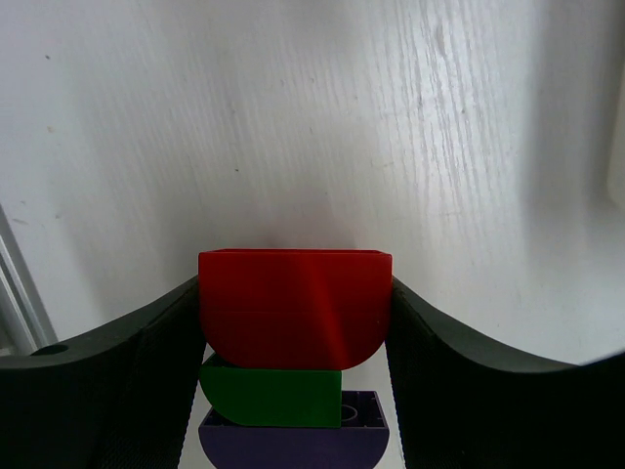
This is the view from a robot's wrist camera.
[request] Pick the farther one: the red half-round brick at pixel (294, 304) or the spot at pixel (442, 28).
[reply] Looks like the spot at pixel (442, 28).
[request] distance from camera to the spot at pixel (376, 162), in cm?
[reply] Roughly 16.7 centimetres from the viewpoint.
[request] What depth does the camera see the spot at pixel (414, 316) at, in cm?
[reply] Its depth is about 10.3 centimetres.
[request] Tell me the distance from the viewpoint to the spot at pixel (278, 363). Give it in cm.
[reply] About 12.2 centimetres.
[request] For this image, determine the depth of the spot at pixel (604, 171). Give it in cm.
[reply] The depth is 16.5 centimetres.
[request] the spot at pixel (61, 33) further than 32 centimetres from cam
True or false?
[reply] False
